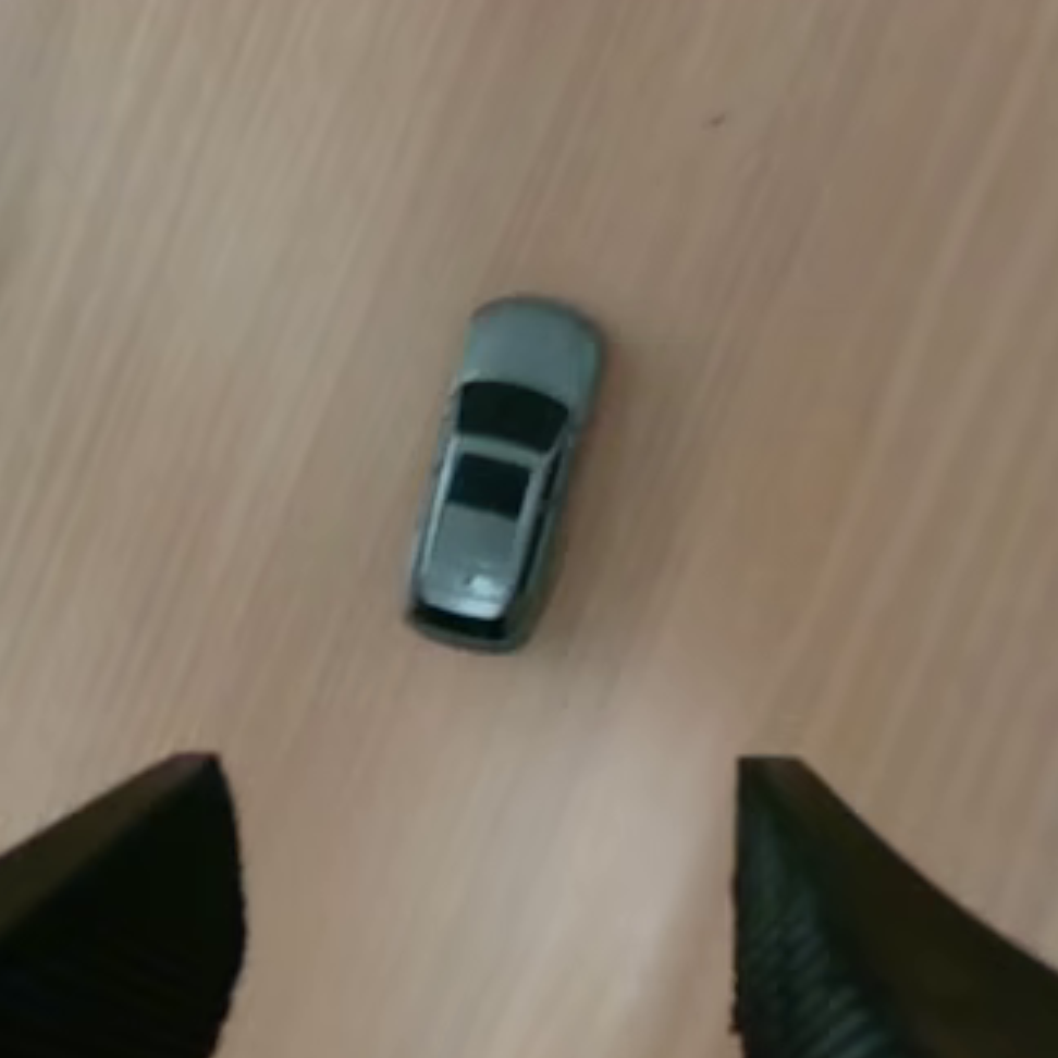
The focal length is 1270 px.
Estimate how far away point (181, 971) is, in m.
0.111
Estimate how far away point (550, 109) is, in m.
0.255
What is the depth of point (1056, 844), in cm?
23.9
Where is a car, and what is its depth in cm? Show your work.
Location: (524, 396)
Edge pixels: (459, 645), (546, 300)
Apparent span = √((546 - 459)² + (645 - 300)²) = 356 px
Real span ≈ 6.7 cm
Depth = focal length · real span / apparent span = 1270 · 6.7 / 356 = 23.9 cm
